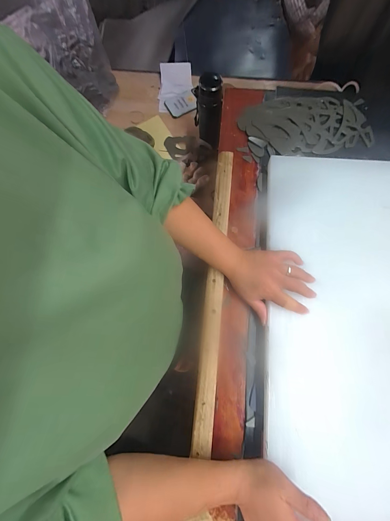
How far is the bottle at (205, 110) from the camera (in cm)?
68.8
